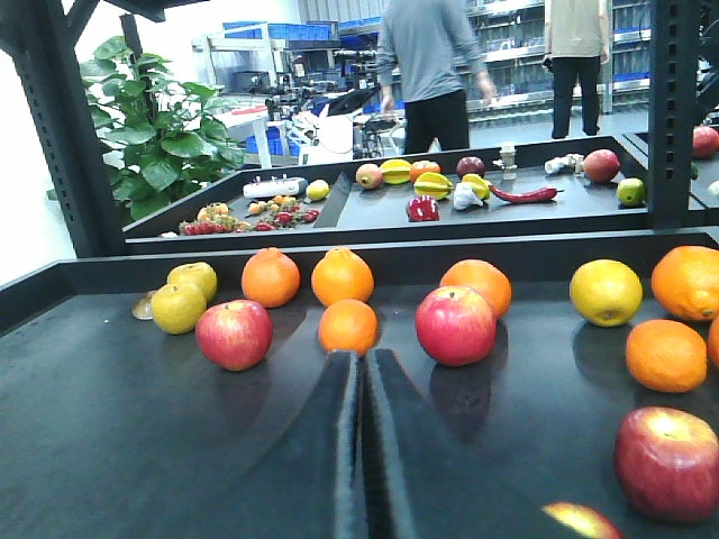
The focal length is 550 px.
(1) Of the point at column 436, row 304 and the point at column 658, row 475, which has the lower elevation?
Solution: point at column 658, row 475
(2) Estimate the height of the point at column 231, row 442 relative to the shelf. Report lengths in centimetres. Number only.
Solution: 0.0
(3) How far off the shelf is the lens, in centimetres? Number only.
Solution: 36.4
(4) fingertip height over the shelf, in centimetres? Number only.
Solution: 29.6
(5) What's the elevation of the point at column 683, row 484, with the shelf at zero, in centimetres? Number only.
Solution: 5.4
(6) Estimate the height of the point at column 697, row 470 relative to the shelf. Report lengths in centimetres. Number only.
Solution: 6.2
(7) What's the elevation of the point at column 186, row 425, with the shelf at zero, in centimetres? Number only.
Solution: 0.0
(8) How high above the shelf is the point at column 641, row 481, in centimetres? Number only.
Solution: 4.7
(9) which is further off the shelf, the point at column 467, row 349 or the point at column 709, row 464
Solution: point at column 709, row 464
